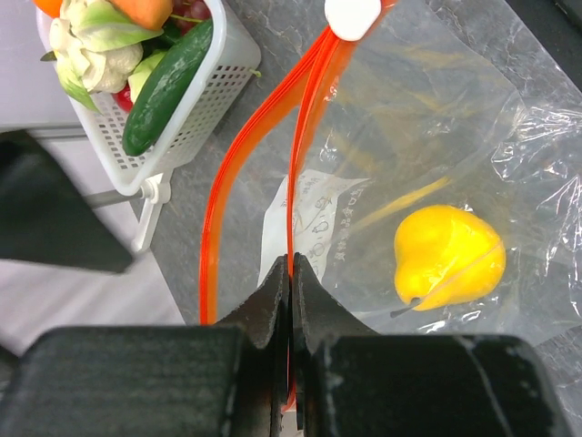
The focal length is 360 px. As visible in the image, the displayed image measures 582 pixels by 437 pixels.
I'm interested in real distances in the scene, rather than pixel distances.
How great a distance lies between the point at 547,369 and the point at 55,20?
570 mm

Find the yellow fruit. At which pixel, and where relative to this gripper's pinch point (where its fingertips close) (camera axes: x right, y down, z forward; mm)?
(446, 257), offset (100, 6, 83)

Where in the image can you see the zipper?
(218,200)

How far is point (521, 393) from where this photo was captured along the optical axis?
3.1 cm

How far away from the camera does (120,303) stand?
68.6cm

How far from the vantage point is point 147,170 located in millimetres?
401

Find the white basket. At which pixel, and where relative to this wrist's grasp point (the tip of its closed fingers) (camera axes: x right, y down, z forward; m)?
(204,91), offset (-0.093, -0.151, 0.217)

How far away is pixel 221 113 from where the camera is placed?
443 millimetres

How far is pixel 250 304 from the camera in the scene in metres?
0.095

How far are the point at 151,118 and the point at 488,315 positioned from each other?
0.366m

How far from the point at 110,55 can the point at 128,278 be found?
18.43 inches

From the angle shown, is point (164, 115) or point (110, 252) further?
point (164, 115)

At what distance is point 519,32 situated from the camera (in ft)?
0.812

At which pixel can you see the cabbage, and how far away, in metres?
(91, 45), 0.370 metres

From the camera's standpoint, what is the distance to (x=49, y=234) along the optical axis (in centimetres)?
18.0

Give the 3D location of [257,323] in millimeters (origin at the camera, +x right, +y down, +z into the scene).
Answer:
(-9, 24, 82)

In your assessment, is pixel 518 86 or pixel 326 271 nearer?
pixel 518 86

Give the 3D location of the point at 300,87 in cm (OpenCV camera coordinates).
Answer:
(0.2, -4.8, 13.0)

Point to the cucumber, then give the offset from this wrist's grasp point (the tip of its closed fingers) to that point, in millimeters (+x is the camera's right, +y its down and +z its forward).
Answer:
(168, 86), offset (-125, -151, 203)

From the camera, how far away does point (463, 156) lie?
290mm

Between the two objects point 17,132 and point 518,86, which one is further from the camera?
point 518,86

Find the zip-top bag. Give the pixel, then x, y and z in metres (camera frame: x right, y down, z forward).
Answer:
(436, 137), at (0.119, -0.070, 0.301)

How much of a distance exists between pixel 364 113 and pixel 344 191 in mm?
83
